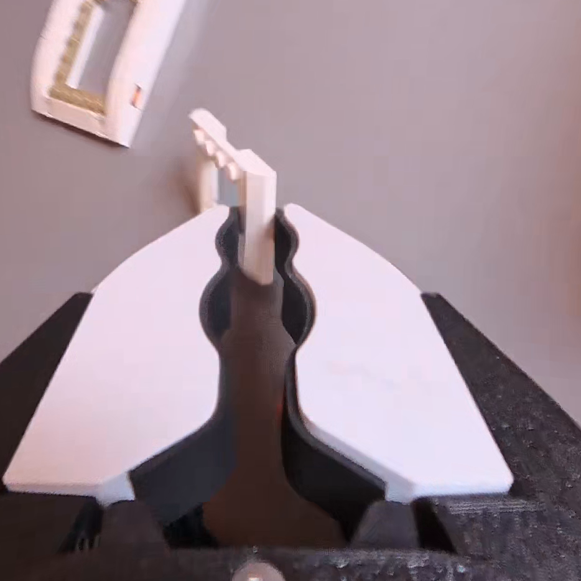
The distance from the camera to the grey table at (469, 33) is 14 cm.
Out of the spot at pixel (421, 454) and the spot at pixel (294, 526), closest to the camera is the spot at pixel (421, 454).
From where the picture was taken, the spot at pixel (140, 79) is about 19 cm away.
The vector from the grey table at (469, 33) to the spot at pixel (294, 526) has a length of 15 cm.
